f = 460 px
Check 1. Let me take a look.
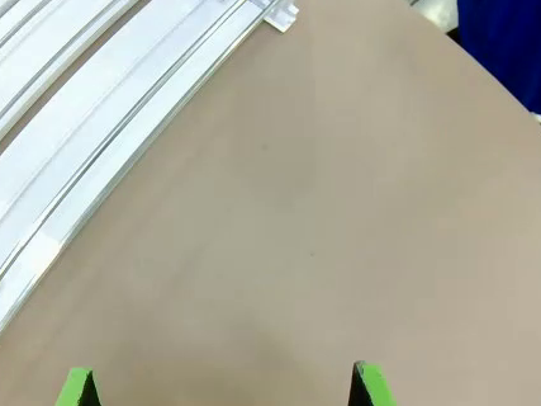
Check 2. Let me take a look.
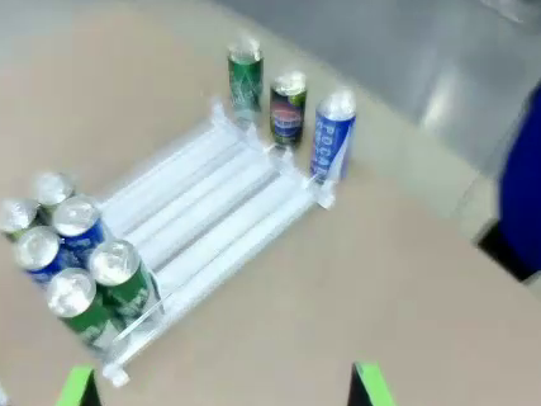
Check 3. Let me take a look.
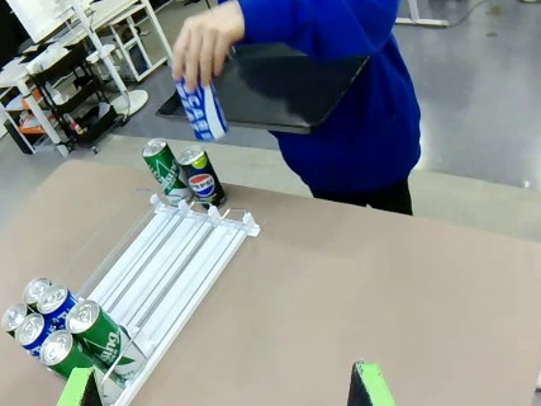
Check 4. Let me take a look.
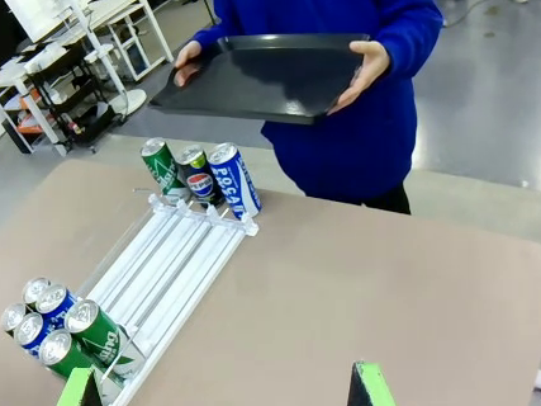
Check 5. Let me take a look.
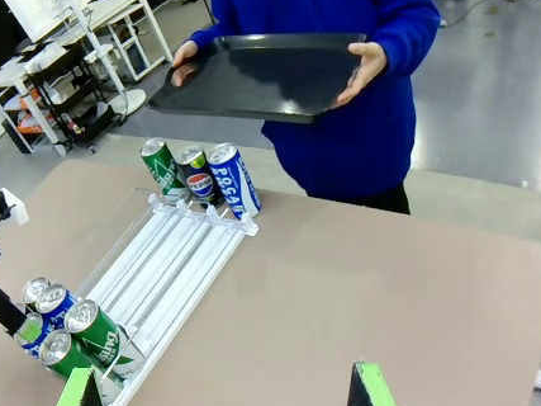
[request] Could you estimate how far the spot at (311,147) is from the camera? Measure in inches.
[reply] 35.9 in.
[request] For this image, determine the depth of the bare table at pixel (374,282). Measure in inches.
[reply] 24.7 in.
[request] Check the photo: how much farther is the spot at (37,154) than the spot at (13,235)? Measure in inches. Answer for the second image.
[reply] 9.2 in.
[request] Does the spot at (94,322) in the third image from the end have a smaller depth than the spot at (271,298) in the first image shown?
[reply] No.
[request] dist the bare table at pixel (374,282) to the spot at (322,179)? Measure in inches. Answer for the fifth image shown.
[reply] 14.9 in.
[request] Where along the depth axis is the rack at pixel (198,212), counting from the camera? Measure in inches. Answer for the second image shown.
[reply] 24.8 in.
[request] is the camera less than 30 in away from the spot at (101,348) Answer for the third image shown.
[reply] Yes.
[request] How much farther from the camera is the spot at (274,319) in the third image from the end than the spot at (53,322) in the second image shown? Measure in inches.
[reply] 3.7 in.
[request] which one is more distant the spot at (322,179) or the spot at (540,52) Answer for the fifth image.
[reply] The spot at (540,52).
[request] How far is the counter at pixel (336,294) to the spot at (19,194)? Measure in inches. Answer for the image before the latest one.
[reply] 123.5 in.
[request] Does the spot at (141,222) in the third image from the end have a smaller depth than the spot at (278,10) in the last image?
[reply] No.
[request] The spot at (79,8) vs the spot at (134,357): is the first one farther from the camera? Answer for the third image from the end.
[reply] Yes.
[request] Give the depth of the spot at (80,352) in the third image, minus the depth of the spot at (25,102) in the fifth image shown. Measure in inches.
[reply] -98.4 in.
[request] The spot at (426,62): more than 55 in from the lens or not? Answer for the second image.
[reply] Yes.
